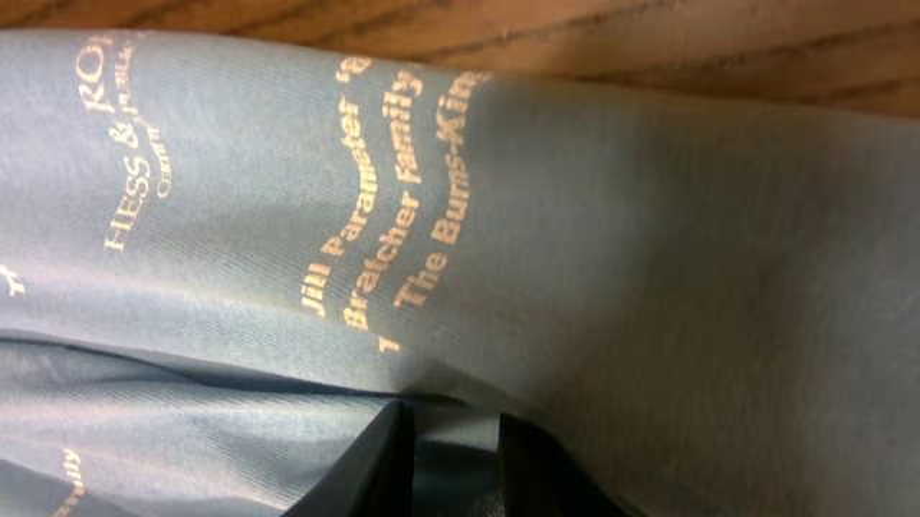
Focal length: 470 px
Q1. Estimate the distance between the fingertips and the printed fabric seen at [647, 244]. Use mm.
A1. 53

